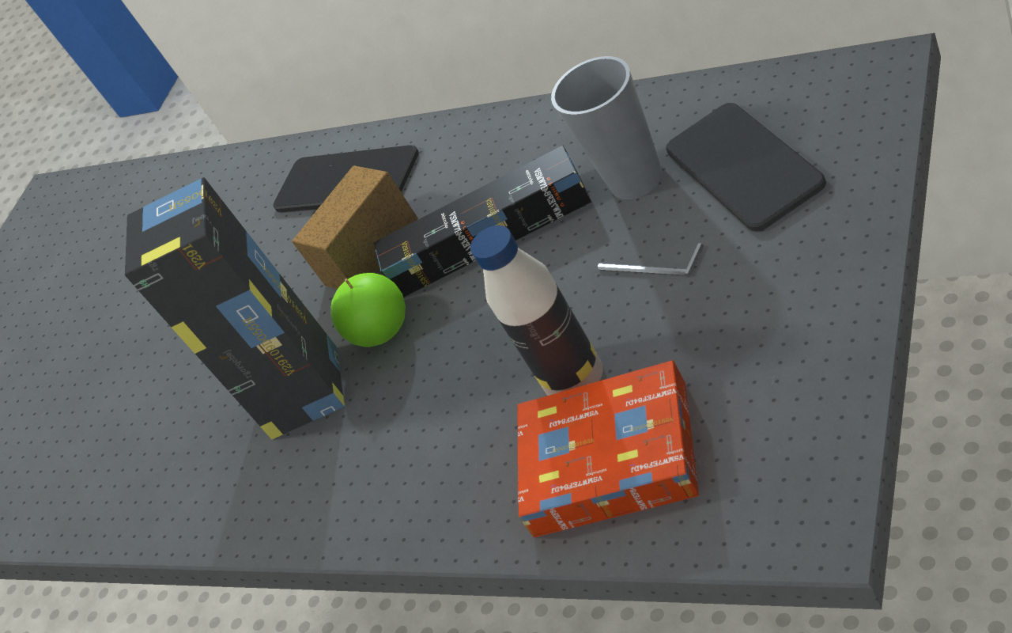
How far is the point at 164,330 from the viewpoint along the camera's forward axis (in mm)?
1298

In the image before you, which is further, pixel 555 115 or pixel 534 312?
pixel 555 115

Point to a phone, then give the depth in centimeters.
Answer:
[745, 166], 110.2 centimeters

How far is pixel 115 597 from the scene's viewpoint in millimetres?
2025

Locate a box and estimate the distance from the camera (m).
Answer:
(232, 308), 1.037 m

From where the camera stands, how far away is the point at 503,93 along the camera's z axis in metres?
1.723

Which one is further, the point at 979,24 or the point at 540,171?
the point at 979,24

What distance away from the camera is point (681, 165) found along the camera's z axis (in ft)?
3.739

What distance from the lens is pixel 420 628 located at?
5.772ft

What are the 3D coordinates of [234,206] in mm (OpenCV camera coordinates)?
(-273, -111, 1387)

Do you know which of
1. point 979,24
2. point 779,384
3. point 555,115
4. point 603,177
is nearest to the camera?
point 779,384

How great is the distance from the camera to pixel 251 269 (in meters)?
1.052

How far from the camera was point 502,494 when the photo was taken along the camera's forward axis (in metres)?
0.996

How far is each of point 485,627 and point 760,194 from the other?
0.834 m

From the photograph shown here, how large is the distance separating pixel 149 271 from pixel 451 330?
0.835 ft

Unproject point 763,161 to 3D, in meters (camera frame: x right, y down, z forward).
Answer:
(0.204, -0.123, 1.097)

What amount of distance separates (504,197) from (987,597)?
2.380 feet

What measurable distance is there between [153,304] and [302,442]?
177 millimetres

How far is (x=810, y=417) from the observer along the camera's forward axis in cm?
92.8
